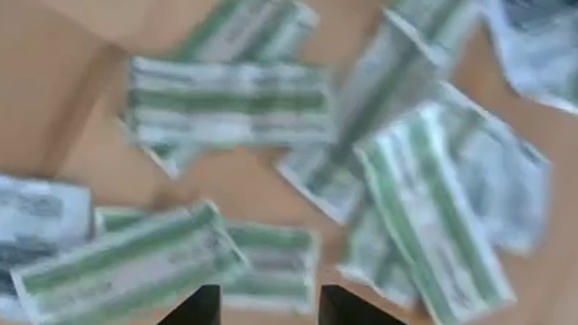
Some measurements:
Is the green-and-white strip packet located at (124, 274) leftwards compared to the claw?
yes
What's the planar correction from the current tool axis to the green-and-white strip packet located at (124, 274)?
0.052 meters left; 0.027 meters down
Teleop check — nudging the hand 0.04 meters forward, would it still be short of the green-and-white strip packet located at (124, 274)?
yes
